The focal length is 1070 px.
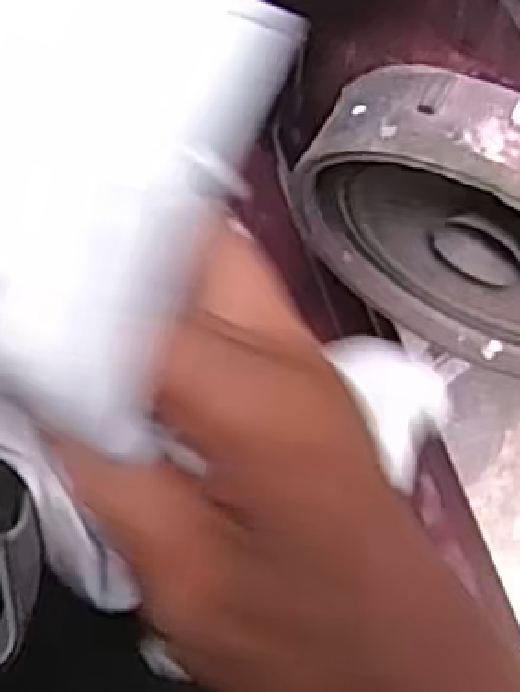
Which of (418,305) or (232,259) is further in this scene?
(418,305)

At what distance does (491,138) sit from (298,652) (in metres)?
0.22

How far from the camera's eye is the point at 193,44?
0.20 m

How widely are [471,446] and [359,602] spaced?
2.444 ft

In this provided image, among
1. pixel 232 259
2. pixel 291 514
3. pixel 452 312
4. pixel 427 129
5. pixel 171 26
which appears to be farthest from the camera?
pixel 452 312

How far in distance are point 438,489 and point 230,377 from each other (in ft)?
1.38

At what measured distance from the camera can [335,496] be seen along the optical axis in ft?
0.74

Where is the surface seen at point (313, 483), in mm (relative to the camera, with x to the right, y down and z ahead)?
(11, 29, 226)

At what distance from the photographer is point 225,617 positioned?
0.23 m

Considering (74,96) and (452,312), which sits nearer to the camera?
(74,96)

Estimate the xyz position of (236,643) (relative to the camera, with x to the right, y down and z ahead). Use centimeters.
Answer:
(-0.5, 6.5, 23.2)

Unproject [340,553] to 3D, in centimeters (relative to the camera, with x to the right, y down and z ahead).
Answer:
(1.7, 4.4, 22.6)

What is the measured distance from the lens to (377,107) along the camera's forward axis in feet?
1.36

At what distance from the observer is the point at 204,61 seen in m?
0.20

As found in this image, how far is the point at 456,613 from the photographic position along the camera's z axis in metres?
0.23

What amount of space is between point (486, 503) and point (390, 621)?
2.412 ft

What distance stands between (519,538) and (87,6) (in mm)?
812

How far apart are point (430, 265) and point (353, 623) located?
0.29m

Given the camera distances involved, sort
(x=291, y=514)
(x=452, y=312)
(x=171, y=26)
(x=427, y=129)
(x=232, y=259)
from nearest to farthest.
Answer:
(x=171, y=26) → (x=291, y=514) → (x=232, y=259) → (x=427, y=129) → (x=452, y=312)

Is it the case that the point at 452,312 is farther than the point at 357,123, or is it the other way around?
the point at 452,312

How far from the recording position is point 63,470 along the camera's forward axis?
242 millimetres

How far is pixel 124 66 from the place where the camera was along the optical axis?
0.658ft

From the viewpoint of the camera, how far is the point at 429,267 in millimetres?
501
